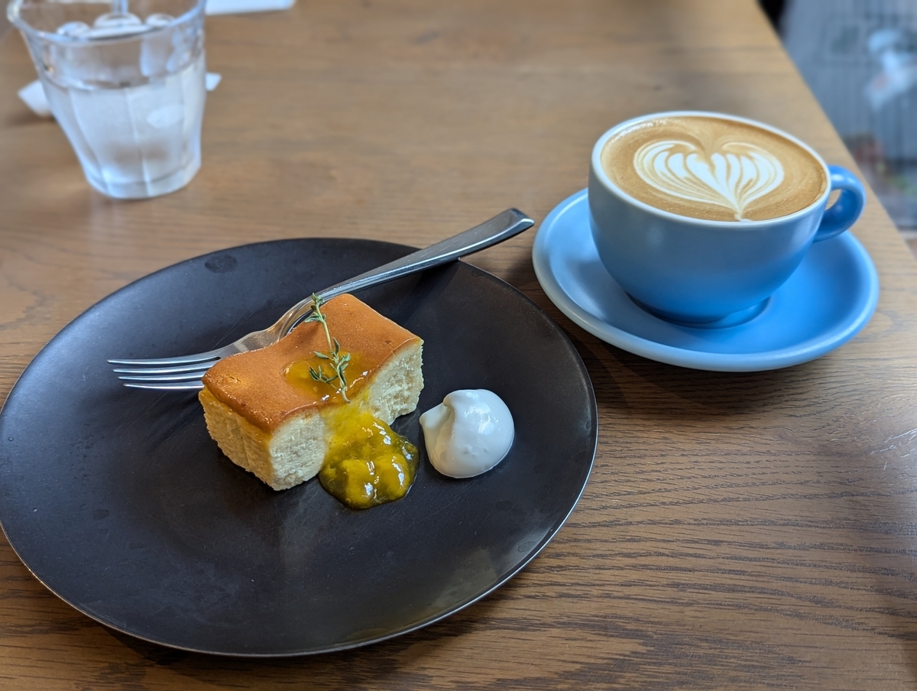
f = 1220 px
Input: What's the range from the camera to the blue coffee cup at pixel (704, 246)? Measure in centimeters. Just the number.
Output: 48.4
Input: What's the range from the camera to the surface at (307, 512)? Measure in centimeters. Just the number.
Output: 44.7
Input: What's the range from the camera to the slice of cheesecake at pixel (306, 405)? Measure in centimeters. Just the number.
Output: 45.4
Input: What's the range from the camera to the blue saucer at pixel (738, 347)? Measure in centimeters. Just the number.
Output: 51.2
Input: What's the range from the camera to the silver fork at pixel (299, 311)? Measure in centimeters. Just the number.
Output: 50.6
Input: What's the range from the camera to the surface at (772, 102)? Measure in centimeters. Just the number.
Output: 71.0
